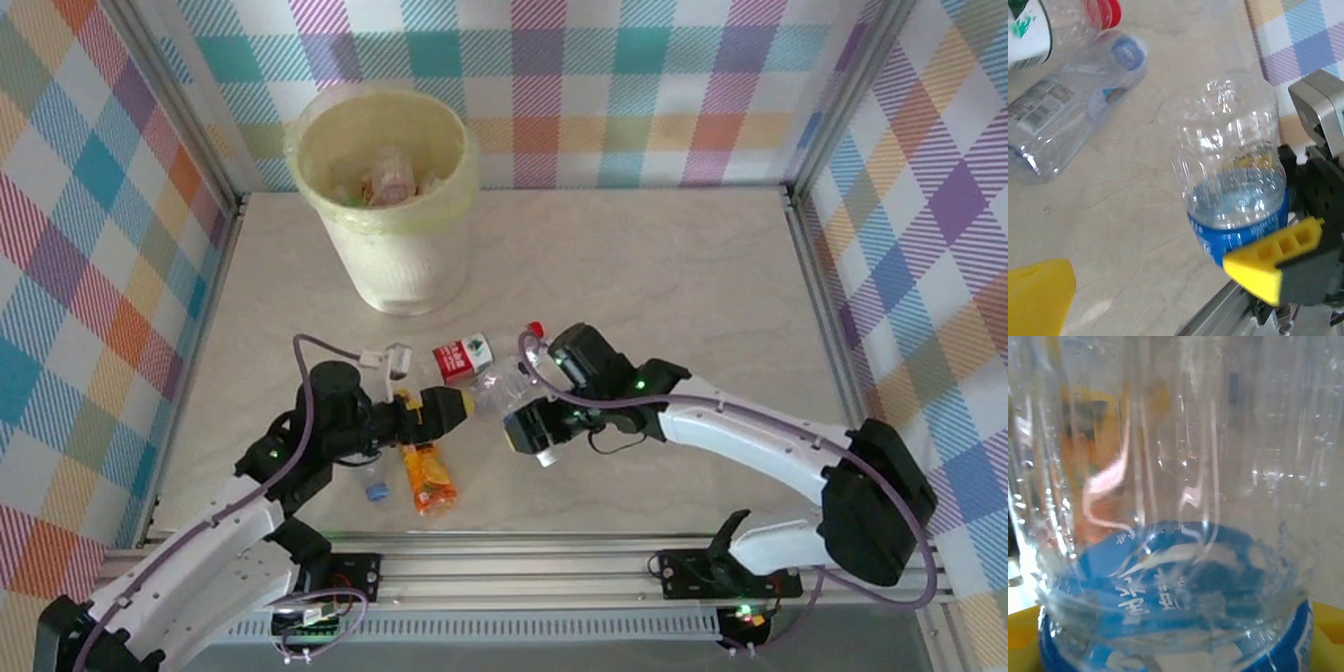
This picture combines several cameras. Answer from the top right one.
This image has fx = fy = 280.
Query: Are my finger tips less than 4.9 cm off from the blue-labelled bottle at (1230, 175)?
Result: no
